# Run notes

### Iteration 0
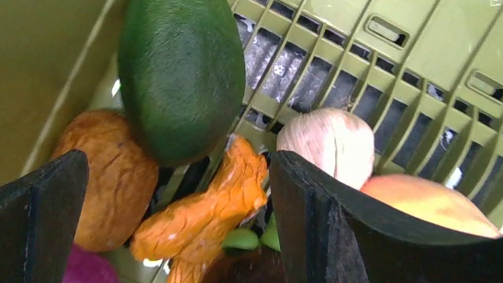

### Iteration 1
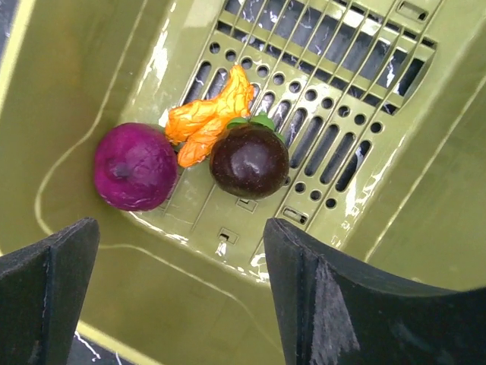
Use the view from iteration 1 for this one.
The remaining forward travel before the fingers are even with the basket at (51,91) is 9.6 centimetres.

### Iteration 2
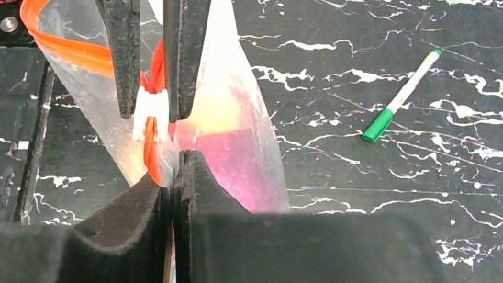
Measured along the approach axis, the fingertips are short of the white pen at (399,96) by 19.6 centimetres.
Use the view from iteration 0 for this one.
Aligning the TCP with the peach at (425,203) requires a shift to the right.
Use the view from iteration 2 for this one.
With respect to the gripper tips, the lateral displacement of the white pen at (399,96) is 22.5 centimetres right.
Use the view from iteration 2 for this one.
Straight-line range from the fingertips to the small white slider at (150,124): 4.2 centimetres.
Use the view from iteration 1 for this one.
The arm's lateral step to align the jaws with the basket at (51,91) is 8.3 centimetres left.
